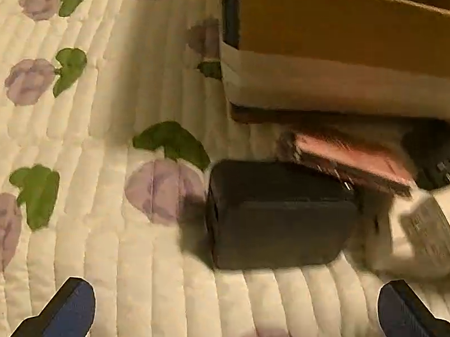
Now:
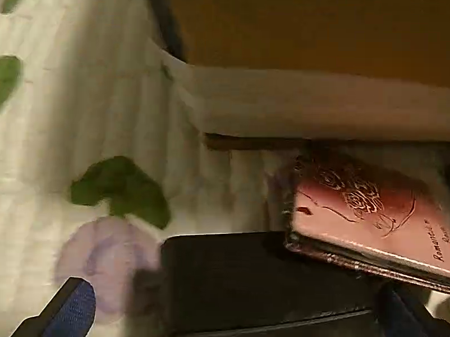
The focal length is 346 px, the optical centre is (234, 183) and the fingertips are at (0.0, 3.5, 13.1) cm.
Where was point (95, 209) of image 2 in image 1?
[154, 153]
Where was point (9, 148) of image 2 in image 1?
[78, 113]
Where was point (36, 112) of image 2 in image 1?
[100, 89]
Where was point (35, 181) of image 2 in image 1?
[102, 136]
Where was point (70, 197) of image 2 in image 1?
[133, 145]
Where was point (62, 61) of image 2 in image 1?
[119, 55]
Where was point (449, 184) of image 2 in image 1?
[407, 151]
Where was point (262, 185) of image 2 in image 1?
[272, 145]
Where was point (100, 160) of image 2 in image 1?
[156, 123]
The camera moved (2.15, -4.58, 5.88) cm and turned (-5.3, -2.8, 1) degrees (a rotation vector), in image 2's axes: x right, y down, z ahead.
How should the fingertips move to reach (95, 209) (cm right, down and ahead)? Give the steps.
Match in image 1: (154, 153)
Lens distortion: small
Without the rotation = (154, 153) rotated by (5.3, 2.8, -1) degrees = (170, 122)
Shift in y = 122 − 209 = -87 px
Pixels from centre = 122 − 183 = -61 px
Depth = (focal length × move down − pixels from centre × move ahead) ÷ shift = (346 × (-4.58) − (-61) × 5.88) ÷ (-87) = (-1584.68 − (-358.68)) ÷ (-87) = -1226 ÷ (-87) = 14.1 cm
Right of the camera ≈ -6.0 cm
Down from the camera ≈ 1.1 cm
Offset = (right, down, depth) − fingertips = (-6.0, 1.1, 14.1) − (0.0, 3.5, 13.1) = (-6.0, -2.4, 1.0) cm
Is that point where the fingertips would close? no
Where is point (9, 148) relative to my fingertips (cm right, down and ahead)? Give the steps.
Match in image 1: (78, 113)
Lens distortion: too large to triangulate
Estimated depth ≈ 14.5 cm
Right of the camera ≈ -11.2 cm
Down from the camera ≈ -1.7 cm
Offset = (right, down, depth) − fingertips = (-11.2, -1.7, 14.5) − (0.0, 3.5, 13.1) = (-11.2, -5.2, 1.4) cm
Is that point where the fingertips would close? no
